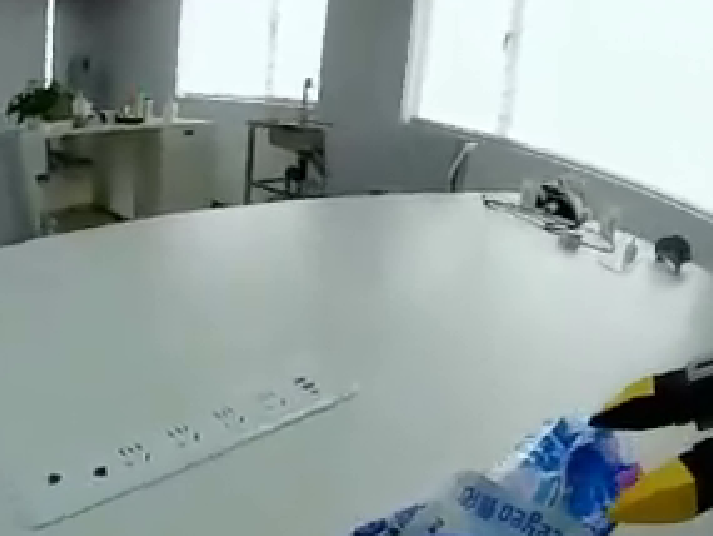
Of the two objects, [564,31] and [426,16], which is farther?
[426,16]

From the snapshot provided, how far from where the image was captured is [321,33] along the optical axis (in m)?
3.170

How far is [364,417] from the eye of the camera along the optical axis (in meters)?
0.427

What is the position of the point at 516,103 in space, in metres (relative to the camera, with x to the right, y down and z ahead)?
(0.806, -0.846, 2.488)

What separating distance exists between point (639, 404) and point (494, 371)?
266 millimetres

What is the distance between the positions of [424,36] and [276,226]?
224.0cm

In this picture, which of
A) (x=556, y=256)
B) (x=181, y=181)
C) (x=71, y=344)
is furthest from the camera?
(x=181, y=181)

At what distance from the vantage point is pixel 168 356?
470 mm

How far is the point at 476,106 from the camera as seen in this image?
2644 mm

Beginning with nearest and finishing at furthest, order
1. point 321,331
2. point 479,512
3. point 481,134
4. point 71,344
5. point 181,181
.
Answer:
1. point 479,512
2. point 71,344
3. point 321,331
4. point 481,134
5. point 181,181

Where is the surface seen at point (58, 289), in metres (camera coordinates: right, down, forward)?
(-0.366, 0.012, 0.584)

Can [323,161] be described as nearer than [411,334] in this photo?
No

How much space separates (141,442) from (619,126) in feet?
7.878

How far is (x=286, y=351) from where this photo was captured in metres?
0.513

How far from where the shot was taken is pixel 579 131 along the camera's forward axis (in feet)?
7.531

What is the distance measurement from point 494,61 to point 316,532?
2657 millimetres

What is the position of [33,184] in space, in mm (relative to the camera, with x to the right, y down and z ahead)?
(-636, -204, 924)

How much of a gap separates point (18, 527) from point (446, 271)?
71.1 centimetres

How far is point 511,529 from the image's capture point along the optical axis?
29.9 cm

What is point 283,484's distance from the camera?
33.2 cm

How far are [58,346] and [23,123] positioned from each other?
10.386 ft

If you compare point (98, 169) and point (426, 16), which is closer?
point (426, 16)

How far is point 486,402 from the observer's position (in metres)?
0.482
